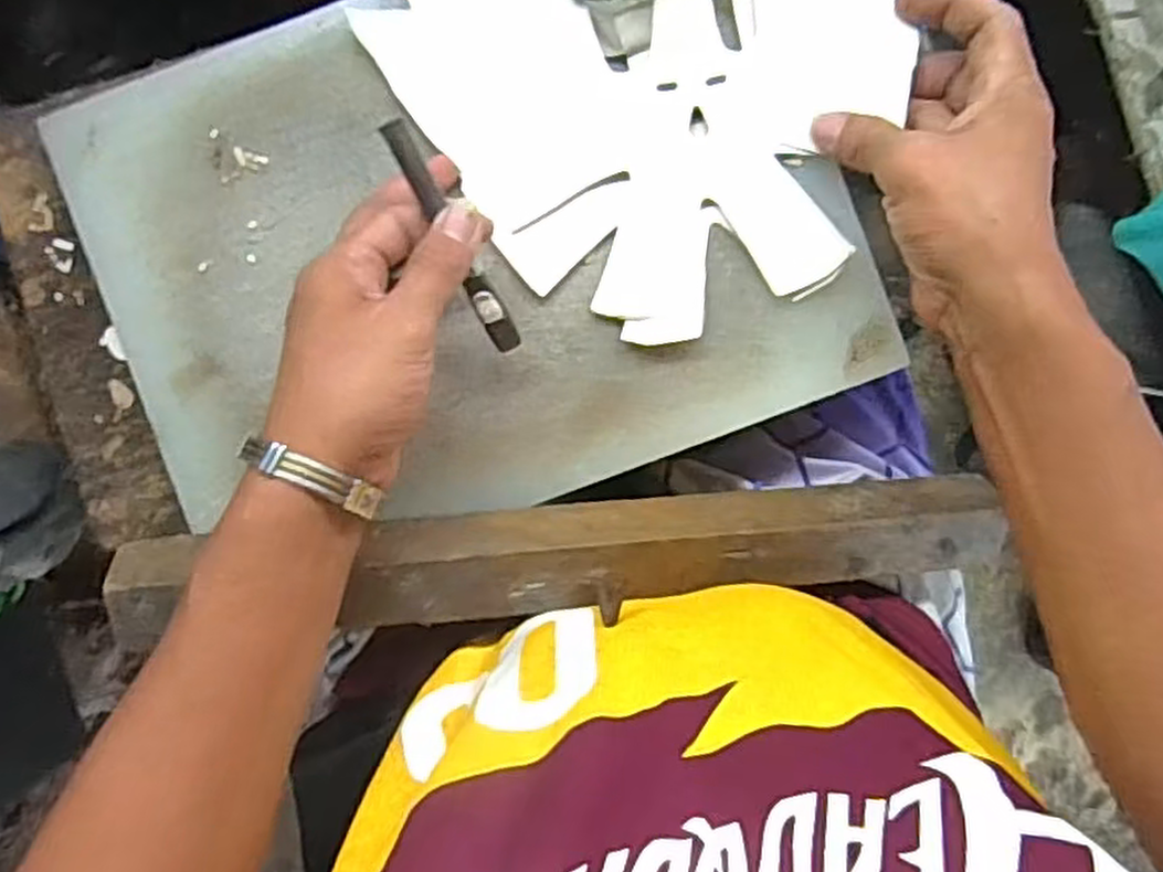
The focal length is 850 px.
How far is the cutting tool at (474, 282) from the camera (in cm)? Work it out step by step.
Edge pixels: (390, 120), (512, 351)
Real span parallel to the image plane ≈ 11.9 cm
Apparent span = sqrt((512 - 390)^2 + (351 - 120)^2) = 261 px
Distance from the camera = focal length * real span / apparent span = 850 * 11.9 / 261 = 38.8 cm
